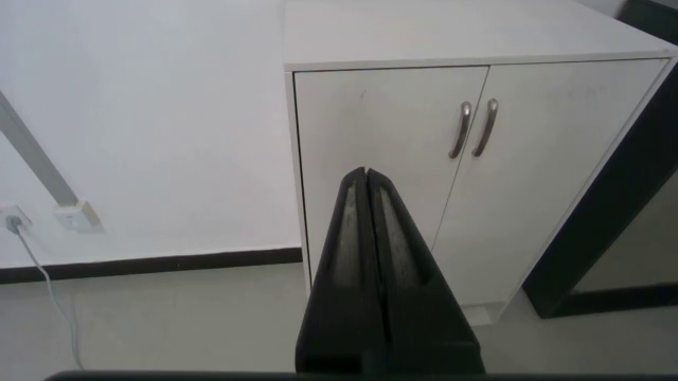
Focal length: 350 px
(1) How far is point x=50, y=343 from me, looking through this camera? Report lengths in millimetres.
Solution: Approximately 887 millimetres.
(2) For this image, is point x=335, y=152 less than 800 millimetres away from the camera? True or false?
Solution: True.
(3) What's the depth to point x=163, y=185? Report lengths in millimetres.
Solution: Approximately 815 millimetres.
